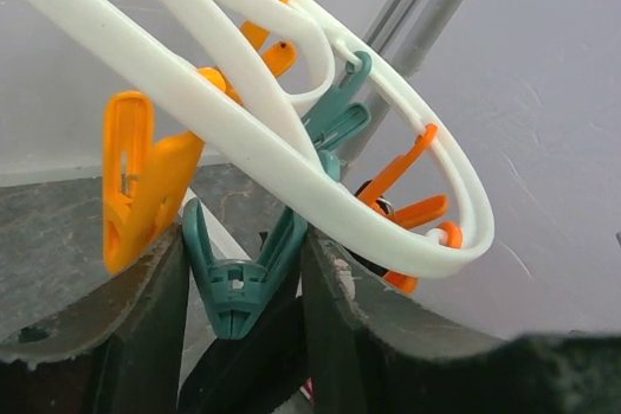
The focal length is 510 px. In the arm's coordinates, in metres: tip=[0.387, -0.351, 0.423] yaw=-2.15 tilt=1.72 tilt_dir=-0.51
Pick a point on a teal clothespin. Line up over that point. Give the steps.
Teal clothespin: pixel (230, 299)
Where the gripper would land: (245, 234)
Error right in the picture ≈ -0.002 m
Error up in the picture ≈ -0.019 m
Picture right, in the arm's axes = (cos(yaw), sin(yaw)) = (cos(-2.15), sin(-2.15)) = (-0.547, -0.837)
Picture up, in the arm's axes = (-sin(yaw), cos(yaw)) = (0.837, -0.547)
Move = error right × picture right + error up × picture up = -0.002 × (-0.547, -0.837) + (-0.019) × (0.837, -0.547) = (-0.015, 0.012) m
New position = tip + move = (0.387, -0.351) + (-0.015, 0.012) = (0.372, -0.339) m
Distance to move = √((-0.015)² + 0.012²) = 0.019 m
Lined up before the move (within 0.02 m)? 0.019 < 0.02, so yes
